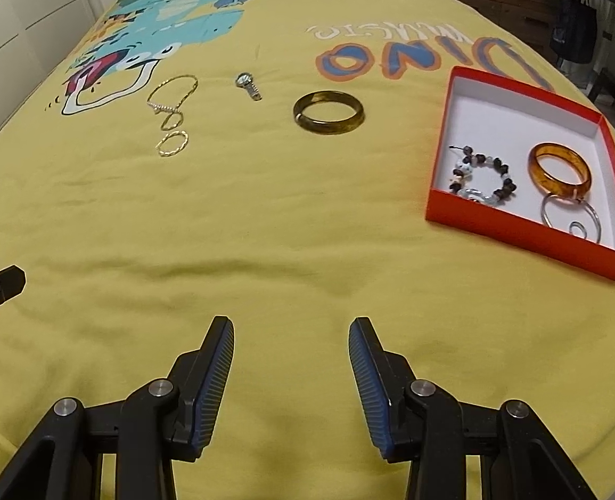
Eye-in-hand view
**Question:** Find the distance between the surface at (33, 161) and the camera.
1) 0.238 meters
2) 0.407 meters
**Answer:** 2

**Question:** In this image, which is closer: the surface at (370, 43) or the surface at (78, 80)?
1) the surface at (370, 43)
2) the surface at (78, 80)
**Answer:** 1

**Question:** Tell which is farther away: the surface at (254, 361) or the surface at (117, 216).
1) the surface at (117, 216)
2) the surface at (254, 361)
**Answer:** 1

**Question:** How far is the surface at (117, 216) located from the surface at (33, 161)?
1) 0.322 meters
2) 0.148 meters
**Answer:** 1

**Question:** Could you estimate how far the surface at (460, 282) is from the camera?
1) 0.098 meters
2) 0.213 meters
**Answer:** 2

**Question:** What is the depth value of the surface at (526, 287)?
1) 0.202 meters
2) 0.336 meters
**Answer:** 1

